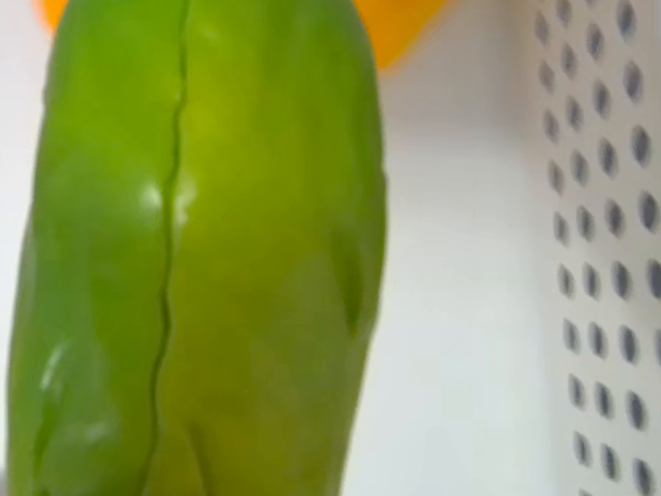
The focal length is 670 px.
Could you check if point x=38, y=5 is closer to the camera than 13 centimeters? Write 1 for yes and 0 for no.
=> 0
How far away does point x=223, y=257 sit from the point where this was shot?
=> 6.3 centimeters
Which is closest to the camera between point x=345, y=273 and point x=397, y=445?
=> point x=345, y=273
